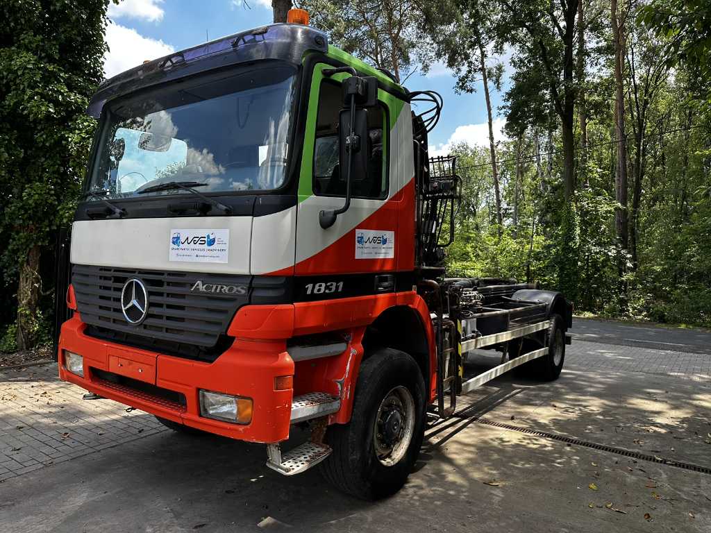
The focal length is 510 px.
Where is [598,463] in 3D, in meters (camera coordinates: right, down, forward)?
(2.16, 1.75, 4.49)

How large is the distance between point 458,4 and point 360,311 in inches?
740

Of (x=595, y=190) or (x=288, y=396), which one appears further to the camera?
(x=595, y=190)

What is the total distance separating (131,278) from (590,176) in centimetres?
1977

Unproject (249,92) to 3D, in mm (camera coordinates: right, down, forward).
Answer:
(-680, -1118, 3250)

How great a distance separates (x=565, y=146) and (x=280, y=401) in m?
19.2

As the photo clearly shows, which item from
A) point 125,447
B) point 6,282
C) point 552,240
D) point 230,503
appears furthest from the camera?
point 552,240

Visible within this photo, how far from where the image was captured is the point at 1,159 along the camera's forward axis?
24.7 ft

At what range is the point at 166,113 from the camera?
3689 mm

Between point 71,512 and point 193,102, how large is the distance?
9.66 feet

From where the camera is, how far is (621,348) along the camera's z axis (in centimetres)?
1078

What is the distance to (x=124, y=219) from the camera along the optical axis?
3.57 m

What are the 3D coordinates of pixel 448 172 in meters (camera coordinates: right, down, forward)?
(0.94, -0.95, 5.13)

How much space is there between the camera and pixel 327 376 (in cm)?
336

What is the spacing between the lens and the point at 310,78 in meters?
3.16

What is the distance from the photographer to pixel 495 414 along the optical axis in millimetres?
5922

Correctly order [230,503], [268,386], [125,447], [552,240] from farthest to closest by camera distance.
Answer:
1. [552,240]
2. [125,447]
3. [230,503]
4. [268,386]

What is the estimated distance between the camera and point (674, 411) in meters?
6.12

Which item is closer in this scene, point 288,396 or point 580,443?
point 288,396

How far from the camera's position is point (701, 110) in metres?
8.41

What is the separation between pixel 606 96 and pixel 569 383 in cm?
1574

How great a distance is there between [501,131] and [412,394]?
24.2 meters
